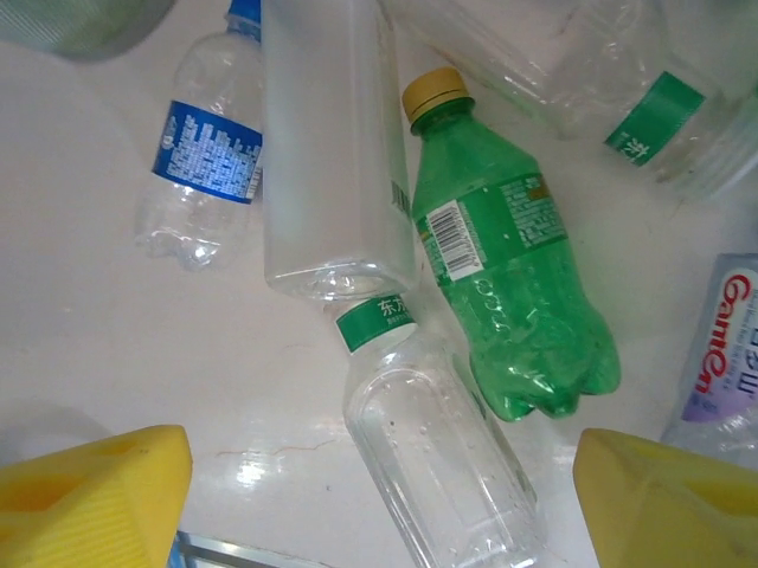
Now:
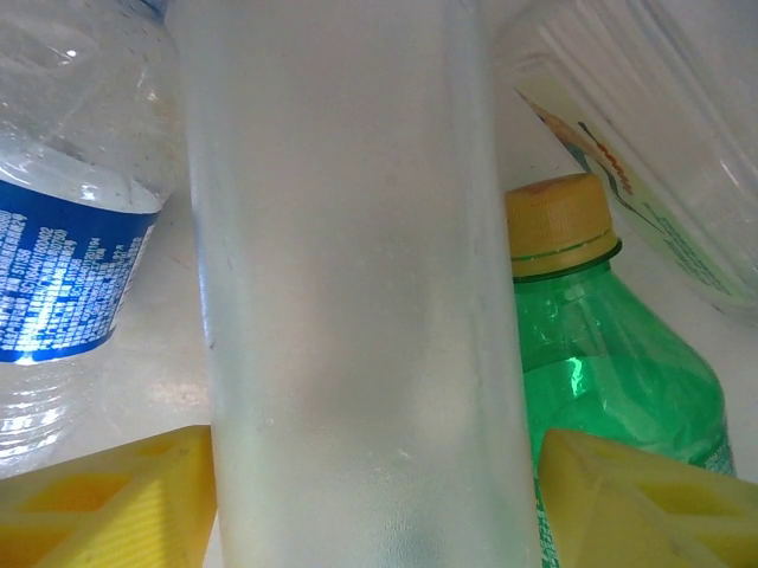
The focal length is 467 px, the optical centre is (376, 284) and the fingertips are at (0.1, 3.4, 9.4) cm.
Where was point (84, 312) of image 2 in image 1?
[233, 177]
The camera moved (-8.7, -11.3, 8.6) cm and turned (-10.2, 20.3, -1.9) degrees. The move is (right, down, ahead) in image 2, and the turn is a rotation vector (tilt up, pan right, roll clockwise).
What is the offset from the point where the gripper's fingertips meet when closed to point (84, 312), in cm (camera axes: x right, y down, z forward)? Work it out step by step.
In image 1: (233, 177)
Lens distortion: small
Corrected for the turn = (233, 177) rotated by (10.2, -20.3, 1.9) degrees = (7, 41)
Parallax in y = 41 - 312 = -271 px
Pixels from centre = 41 - 284 = -243 px
Depth = (focal length * move down - pixels from centre * move ahead) / parallax = (467 * (-11.3) - (-243) * 8.6) / (-271) = (-5277.1 - (-2089.8)) / (-271) = -3187.3 / (-271) = 11.8 cm
Right of the camera = (x - centre x) * depth / focal length = (84 - 376) * 11.8 / 467 = -7.4 cm
Down from the camera = (y - centre y) * depth / focal length = (312 - 284) * 11.8 / 467 = 0.7 cm
From the fingertips = (right, down, depth) - fingertips = (-7.4, 0.7, 11.8) - (0.1, 3.4, 9.4) = (-7.5, -2.7, 2.4) cm
Between the fingers? no
